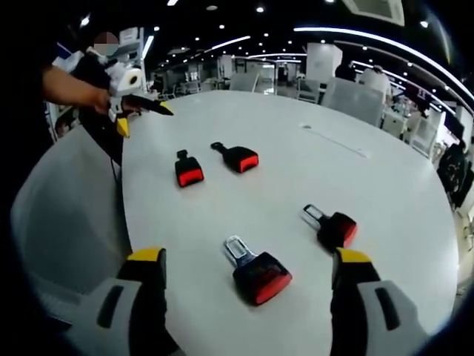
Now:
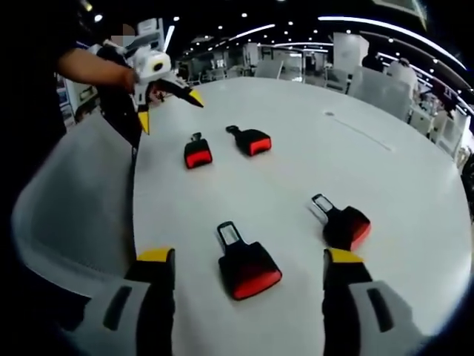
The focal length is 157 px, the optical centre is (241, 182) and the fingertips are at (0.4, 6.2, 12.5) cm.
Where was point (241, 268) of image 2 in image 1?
[257, 276]
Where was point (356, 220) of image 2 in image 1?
[344, 224]
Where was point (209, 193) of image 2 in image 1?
[206, 211]
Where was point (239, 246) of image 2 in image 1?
[248, 258]
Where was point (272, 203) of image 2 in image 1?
[268, 216]
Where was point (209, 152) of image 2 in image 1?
[201, 170]
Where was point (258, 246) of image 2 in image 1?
[266, 255]
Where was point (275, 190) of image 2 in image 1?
[268, 203]
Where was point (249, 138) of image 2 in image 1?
[237, 155]
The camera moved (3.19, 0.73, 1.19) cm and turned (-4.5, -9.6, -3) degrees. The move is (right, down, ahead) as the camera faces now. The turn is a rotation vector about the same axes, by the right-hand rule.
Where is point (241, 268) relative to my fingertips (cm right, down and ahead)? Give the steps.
Match in image 1: (257, 276)
Lens distortion: significant, but it mostly cancels in the depth
Without the rotation = (257, 276) rotated by (4.5, 9.6, 3) degrees = (278, 264)
Disparity in x = 278 - 241 = 37 px
Pixels from centre = 278 - 241 = 37 px
Depth = (focal length * move right - pixels from centre * move ahead) / disparity = (157 * 3.19 - 37 * 1.19) / 37 = (500.83 - 44.03) / 37 = 456.8 / 37 = 12.3 cm
Right of the camera ≈ 0.1 cm
Down from the camera ≈ 7.5 cm
Offset = (right, down, depth) - fingertips = (0.1, 7.5, 12.3) - (0.4, 6.2, 12.5) = (-0.3, 1.3, -0.2) cm
Between the fingers? maybe
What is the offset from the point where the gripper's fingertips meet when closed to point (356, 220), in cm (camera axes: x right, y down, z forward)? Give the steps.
Match in image 1: (344, 224)
Lens distortion: significant, but it mostly cancels in the depth
Without the rotation = (344, 224) rotated by (4.5, 9.6, 3) degrees = (381, 222)
Disparity in x = 381 - 356 = 25 px
Pixels from centre = 381 - 241 = 140 px
Depth = (focal length * move right - pixels from centre * move ahead) / disparity = (157 * 3.19 - 140 * 1.19) / 25 = (500.83 - 166.6) / 25 = 334.23 / 25 = 13.4 cm
Right of the camera ≈ 12.6 cm
Down from the camera ≈ 4.2 cm
Offset = (right, down, depth) - fingertips = (12.6, 4.2, 13.4) - (0.4, 6.2, 12.5) = (12.2, -2.0, 0.9) cm
Between the fingers? no
